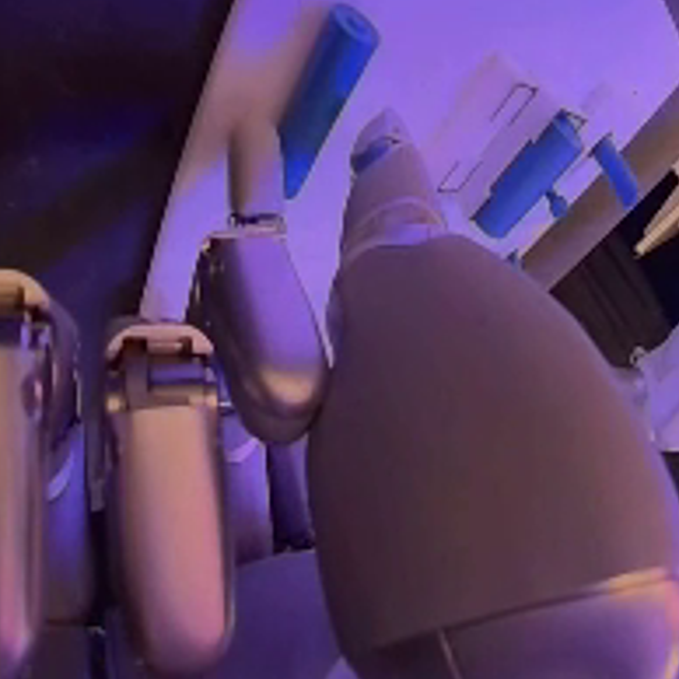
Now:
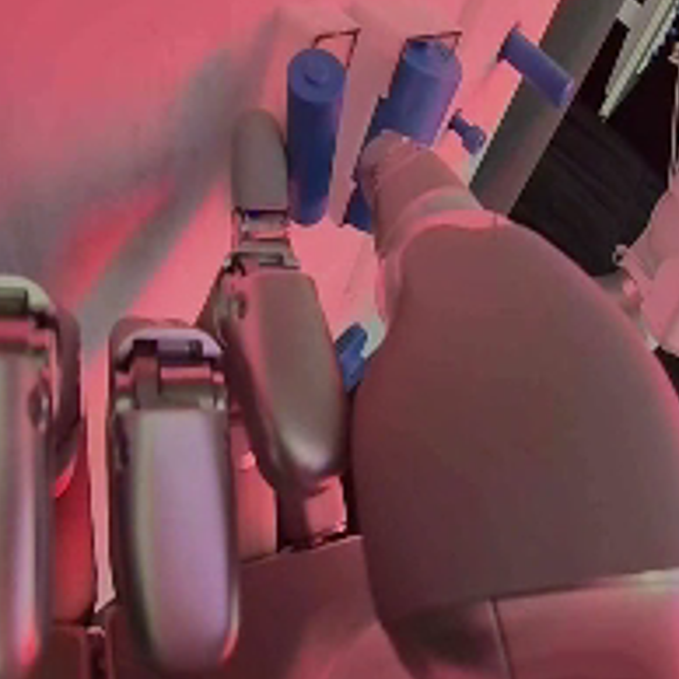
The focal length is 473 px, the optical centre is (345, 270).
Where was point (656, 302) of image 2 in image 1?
[658, 400]
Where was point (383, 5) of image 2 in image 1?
[546, 79]
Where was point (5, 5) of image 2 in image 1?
out of view
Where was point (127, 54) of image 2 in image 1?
[426, 34]
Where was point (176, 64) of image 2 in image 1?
[441, 55]
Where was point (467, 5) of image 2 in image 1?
[585, 103]
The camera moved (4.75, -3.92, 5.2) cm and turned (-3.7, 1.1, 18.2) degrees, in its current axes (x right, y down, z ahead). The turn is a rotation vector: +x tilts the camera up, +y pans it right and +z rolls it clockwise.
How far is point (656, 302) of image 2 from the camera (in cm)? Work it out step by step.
In image 1: (658, 400)
Lens distortion: too large to triangulate
Depth by eye ~ 30.4 cm
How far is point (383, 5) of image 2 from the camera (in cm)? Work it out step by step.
In image 1: (546, 79)
Lens distortion: too large to triangulate
Depth by eye ~ 14.1 cm
